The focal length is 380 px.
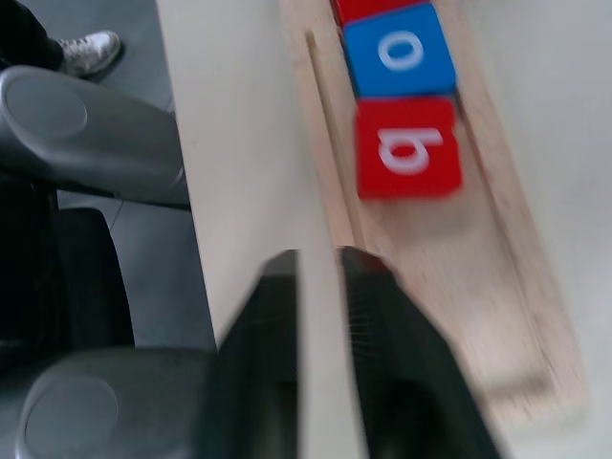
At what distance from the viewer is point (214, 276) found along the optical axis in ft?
0.457

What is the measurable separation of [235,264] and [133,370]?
200 mm

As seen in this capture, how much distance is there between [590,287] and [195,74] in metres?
0.164

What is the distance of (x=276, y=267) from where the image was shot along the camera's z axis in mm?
87

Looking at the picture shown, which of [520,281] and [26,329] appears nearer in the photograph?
[520,281]

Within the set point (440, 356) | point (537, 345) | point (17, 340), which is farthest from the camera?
point (17, 340)

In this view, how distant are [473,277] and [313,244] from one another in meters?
0.054

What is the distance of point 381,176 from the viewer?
4.63 inches

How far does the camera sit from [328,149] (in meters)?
0.132

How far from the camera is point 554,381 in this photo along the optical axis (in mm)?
112

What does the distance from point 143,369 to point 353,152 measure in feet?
0.818

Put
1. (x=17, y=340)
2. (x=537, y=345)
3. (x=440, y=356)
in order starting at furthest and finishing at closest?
1. (x=17, y=340)
2. (x=537, y=345)
3. (x=440, y=356)

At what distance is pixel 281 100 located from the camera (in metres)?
0.146

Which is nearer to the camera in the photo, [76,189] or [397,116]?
[397,116]

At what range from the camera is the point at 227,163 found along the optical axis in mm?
146

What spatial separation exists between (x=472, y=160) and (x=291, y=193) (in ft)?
0.210

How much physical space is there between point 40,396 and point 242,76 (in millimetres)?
245

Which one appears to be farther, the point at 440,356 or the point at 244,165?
the point at 244,165

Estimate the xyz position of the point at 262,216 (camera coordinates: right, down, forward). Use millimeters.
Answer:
(-14, -5, 139)

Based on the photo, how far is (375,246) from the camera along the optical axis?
0.127 metres

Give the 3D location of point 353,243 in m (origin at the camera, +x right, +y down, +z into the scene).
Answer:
(0.017, 0.004, 0.125)

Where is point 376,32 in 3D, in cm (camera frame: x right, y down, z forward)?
(2.6, -6.8, 12.9)

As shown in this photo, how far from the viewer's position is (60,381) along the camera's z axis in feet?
0.826
